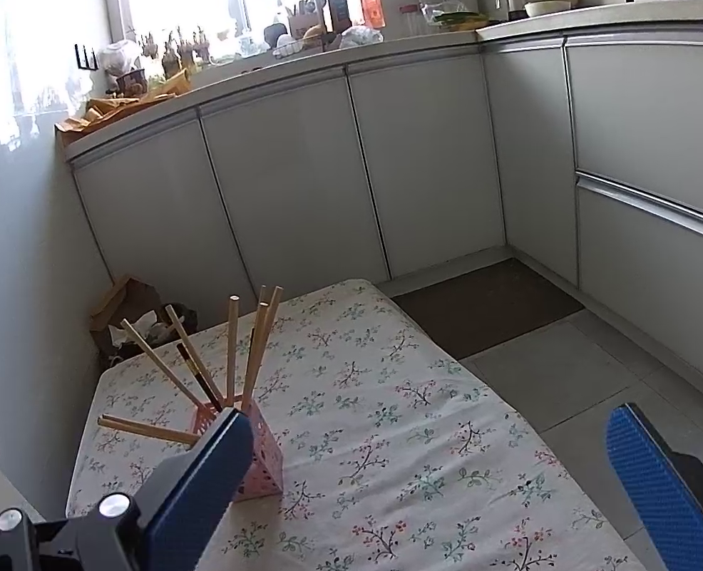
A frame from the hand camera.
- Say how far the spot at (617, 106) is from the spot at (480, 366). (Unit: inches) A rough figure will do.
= 26
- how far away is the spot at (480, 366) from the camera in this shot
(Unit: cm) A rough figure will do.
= 102
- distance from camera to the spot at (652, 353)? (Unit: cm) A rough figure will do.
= 82
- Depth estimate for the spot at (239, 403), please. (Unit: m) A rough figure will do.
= 0.48
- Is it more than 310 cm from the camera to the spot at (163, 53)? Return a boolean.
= False
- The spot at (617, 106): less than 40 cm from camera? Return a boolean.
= False
